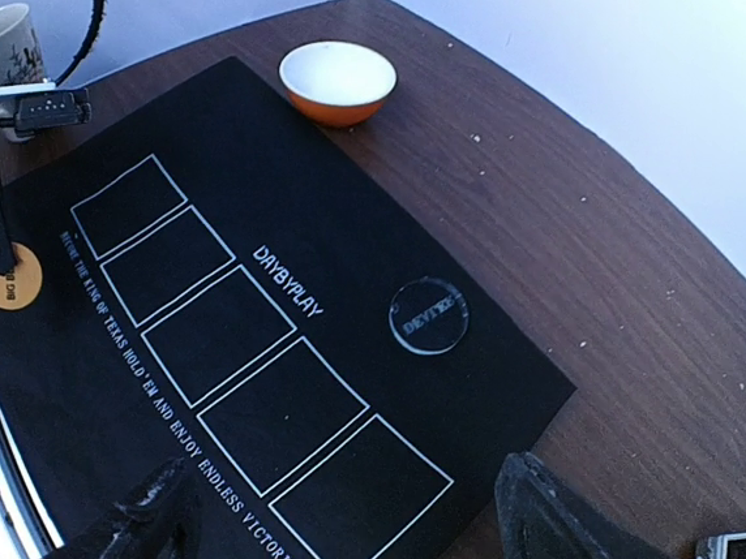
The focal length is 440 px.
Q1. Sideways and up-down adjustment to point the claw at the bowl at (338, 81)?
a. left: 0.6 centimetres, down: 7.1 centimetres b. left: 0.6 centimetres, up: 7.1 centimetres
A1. b

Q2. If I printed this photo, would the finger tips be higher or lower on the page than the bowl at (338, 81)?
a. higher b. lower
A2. b

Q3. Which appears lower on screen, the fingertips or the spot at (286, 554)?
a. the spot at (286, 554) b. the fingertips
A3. a

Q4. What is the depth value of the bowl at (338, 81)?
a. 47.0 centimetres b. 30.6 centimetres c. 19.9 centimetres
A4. a

